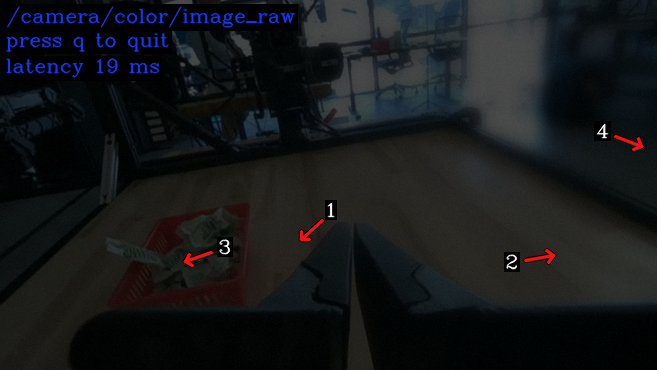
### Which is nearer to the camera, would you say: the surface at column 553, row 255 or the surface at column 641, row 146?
The surface at column 553, row 255, I think.

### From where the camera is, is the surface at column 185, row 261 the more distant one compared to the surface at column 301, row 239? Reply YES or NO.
NO

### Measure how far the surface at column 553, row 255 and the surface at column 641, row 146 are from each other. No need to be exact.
About 2962 mm.

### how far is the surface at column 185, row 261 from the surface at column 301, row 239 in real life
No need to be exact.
143 mm

